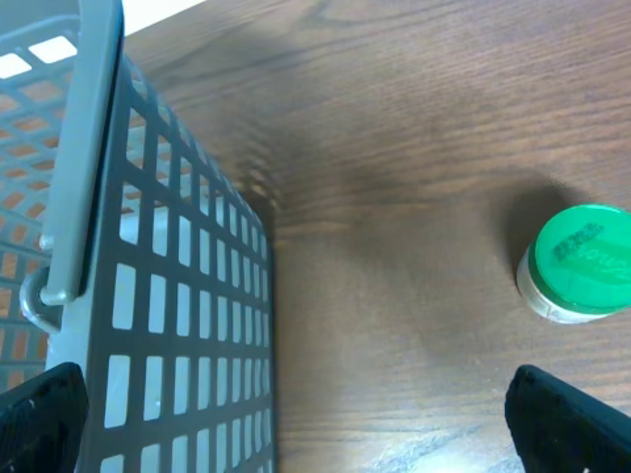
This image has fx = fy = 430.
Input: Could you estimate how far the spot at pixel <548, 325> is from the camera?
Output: 13.1 inches.
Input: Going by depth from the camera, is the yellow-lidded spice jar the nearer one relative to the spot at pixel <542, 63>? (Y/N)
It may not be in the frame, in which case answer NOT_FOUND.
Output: NOT_FOUND
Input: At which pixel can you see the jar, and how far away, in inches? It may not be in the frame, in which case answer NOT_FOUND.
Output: <590, 264>, 10.1 inches
